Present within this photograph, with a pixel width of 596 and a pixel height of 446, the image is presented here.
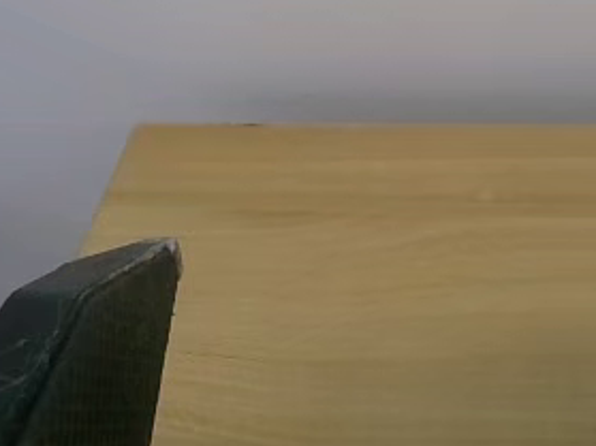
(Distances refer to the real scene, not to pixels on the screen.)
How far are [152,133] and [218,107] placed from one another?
32 mm

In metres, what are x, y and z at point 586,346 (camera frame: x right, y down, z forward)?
(0.067, 0.029, 0.191)

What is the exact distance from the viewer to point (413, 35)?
23.2cm

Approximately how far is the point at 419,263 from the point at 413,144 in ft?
0.146

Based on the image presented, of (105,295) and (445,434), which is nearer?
(105,295)

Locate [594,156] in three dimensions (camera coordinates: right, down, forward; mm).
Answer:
(85, -19, 234)

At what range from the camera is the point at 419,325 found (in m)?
0.210

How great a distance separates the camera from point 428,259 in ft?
0.743

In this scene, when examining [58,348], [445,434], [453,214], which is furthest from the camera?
[453,214]

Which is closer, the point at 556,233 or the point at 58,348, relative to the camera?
the point at 58,348

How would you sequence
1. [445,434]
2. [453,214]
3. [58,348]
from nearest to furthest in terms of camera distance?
[58,348]
[445,434]
[453,214]

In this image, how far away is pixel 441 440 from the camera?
0.184 m

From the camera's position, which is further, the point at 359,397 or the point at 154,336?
the point at 359,397

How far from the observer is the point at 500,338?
200 mm

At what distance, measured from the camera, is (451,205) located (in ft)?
0.782

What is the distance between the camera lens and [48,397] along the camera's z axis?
6.8 cm

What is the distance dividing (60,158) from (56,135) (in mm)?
13

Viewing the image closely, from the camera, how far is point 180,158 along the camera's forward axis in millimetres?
285

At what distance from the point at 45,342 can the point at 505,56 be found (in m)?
0.181

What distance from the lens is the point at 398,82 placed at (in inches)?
9.49

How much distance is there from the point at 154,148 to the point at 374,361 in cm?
12.4

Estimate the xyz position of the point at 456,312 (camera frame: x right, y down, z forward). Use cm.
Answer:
(4.0, 2.2, 21.0)
